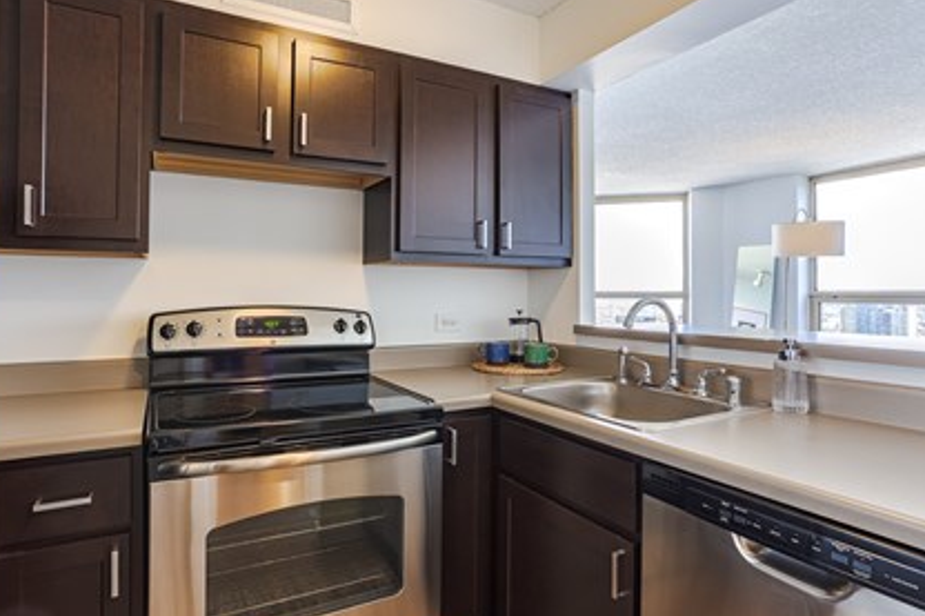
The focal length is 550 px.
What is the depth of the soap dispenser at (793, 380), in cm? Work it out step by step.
Edge pixels: (794, 339), (790, 413)
Physical span ~ 20.7 cm
Apparent span = sqrt((794 - 790)**2 + (413 - 339)**2) = 74 px
Distance from the camera = focal length * physical span / apparent span = 550 * 20.7 / 74 = 153.9 cm
